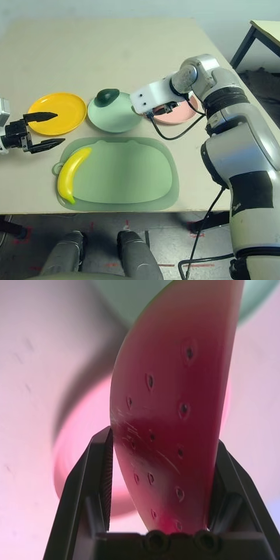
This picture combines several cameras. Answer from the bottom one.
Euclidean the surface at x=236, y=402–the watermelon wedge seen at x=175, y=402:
23 cm.
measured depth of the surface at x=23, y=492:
20 cm.
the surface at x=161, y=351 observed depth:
8 cm.
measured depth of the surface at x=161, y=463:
10 cm.
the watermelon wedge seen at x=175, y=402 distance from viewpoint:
8 cm.
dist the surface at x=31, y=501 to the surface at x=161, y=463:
17 cm.
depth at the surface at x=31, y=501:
21 cm.
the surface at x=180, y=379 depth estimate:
8 cm.
